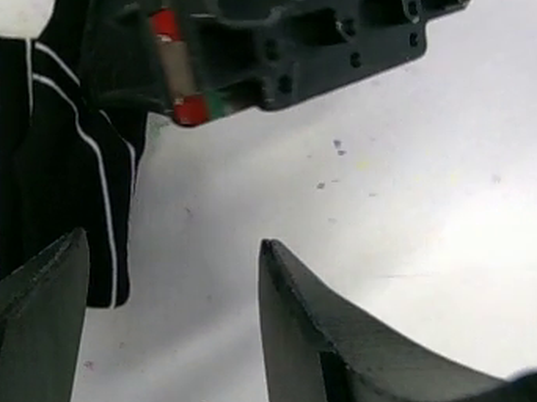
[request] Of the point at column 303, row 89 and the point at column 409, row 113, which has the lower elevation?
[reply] point at column 409, row 113
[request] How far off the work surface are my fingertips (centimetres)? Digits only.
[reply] 5.5
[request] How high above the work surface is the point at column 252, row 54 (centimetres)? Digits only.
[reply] 10.6
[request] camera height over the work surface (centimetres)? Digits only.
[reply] 19.9
